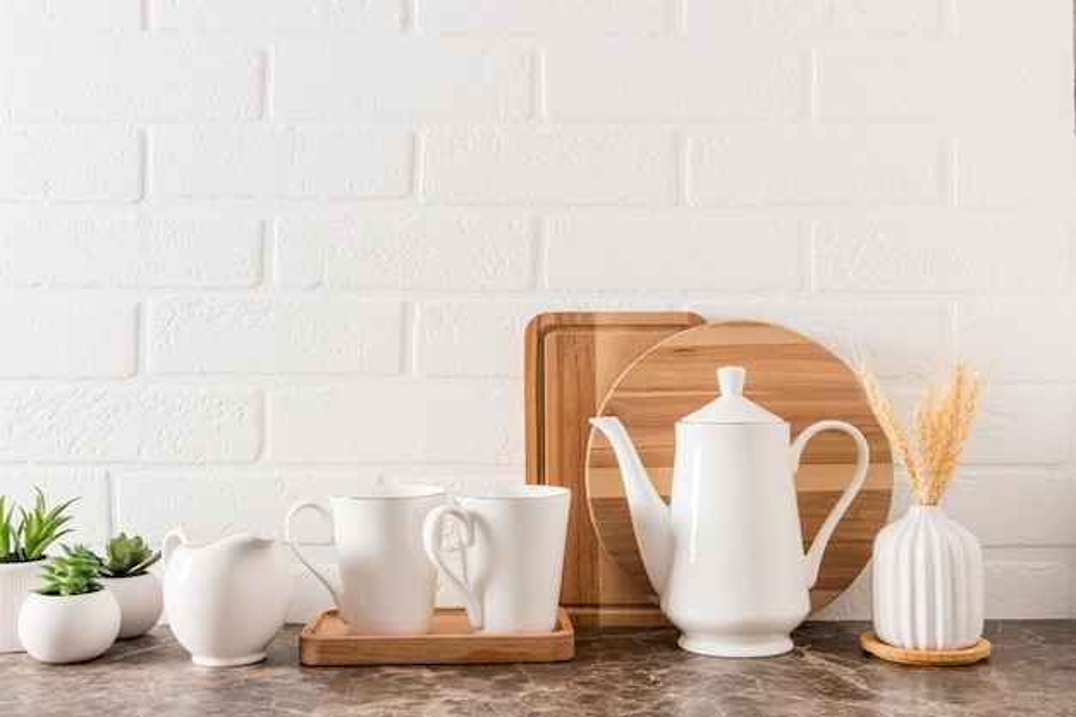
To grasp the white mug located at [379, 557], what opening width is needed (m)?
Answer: The white mug located at [379, 557]: about 0.11 metres.
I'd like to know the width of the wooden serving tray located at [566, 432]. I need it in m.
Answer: The wooden serving tray located at [566, 432]: about 0.17 metres.
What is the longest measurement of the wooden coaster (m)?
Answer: That's around 0.09 metres.
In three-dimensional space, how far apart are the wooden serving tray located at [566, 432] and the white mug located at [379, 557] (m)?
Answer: I'd say 0.22 metres.
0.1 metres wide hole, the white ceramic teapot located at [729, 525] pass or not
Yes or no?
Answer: no
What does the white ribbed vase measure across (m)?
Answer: I'd put it at 0.08 metres.
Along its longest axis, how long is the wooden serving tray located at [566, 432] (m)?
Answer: 0.26 metres, roughly.
